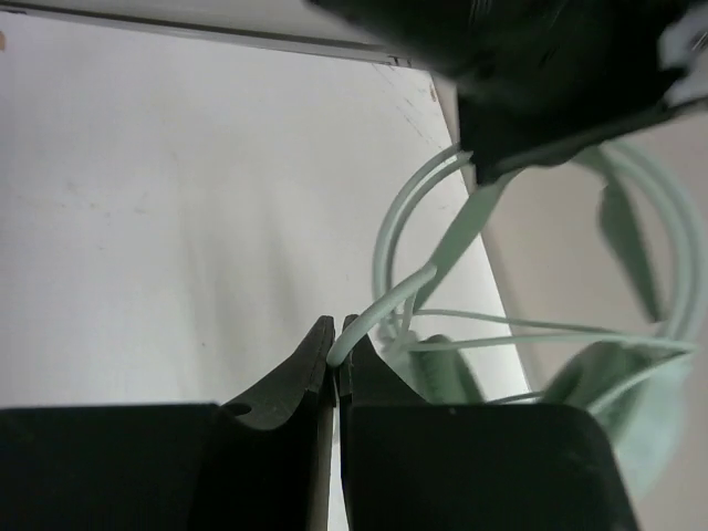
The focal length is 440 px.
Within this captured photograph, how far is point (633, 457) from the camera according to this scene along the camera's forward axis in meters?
0.211

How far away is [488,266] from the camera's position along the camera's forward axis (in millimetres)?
746

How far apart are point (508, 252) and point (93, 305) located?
60.3 centimetres

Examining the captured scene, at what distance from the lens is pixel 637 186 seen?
233 millimetres

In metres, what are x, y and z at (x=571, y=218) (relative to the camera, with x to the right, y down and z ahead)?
(0.305, -0.071, 0.617)

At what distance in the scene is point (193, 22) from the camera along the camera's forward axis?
0.716 meters

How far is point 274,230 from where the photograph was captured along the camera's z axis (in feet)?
1.987

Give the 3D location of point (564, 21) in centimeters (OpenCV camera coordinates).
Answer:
(5.9, -7.0, 12.2)

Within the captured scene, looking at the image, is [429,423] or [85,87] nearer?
[429,423]

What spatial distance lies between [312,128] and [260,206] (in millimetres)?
168

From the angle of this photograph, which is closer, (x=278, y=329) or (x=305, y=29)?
(x=278, y=329)

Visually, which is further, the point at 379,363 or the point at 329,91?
the point at 329,91

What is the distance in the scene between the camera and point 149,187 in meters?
0.555

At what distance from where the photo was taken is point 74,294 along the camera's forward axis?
482mm

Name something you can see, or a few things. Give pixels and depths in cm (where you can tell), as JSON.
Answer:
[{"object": "earcup", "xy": [625, 382], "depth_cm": 21.4}, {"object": "thin pale-green cord", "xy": [387, 304]}]

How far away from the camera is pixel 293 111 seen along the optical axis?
26.92 inches

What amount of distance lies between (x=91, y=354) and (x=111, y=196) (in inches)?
7.57

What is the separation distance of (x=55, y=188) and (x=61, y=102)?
0.397 feet
